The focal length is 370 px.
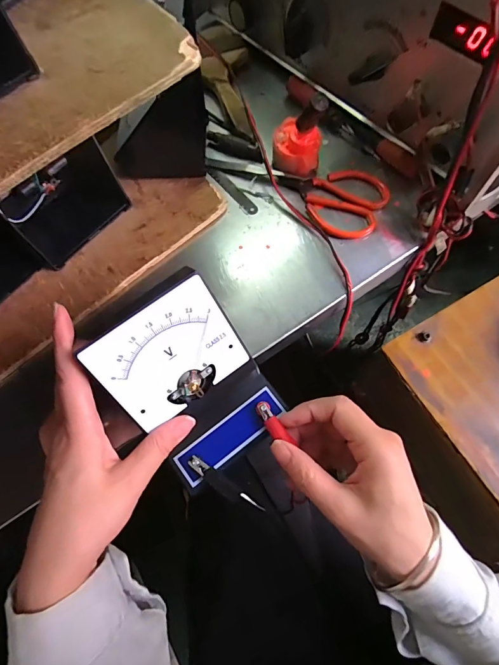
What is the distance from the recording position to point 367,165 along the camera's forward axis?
38.6 centimetres

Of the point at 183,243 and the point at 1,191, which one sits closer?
the point at 1,191

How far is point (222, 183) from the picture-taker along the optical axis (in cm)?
38.7

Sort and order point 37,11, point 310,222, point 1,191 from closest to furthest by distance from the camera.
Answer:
point 1,191 → point 37,11 → point 310,222

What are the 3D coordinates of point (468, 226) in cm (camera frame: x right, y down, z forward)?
(18.8, -9.1, 31.5)

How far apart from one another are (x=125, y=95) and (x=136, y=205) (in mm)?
151

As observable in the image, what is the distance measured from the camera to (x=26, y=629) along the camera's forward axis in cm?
19.4

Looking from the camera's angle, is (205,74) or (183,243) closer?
(183,243)

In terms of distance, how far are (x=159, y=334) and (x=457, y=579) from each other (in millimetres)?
250

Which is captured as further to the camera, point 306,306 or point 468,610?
point 306,306

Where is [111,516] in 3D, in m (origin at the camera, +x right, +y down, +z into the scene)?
(-0.085, 0.113, 0.226)

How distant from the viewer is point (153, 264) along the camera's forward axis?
1.143 ft

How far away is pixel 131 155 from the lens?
0.370 metres

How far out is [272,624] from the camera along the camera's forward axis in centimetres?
38.1

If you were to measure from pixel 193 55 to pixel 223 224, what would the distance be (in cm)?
14.5

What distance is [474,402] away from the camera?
16.06 inches

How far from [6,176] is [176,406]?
0.574 feet

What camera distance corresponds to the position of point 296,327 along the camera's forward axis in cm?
32.4

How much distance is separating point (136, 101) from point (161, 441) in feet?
0.722

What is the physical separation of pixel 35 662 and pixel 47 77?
34.1 cm

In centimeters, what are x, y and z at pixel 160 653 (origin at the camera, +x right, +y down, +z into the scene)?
(-6.3, 22.8, 26.1)

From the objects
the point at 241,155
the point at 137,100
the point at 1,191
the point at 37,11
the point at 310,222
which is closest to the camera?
the point at 1,191

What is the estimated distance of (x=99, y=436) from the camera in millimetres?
240
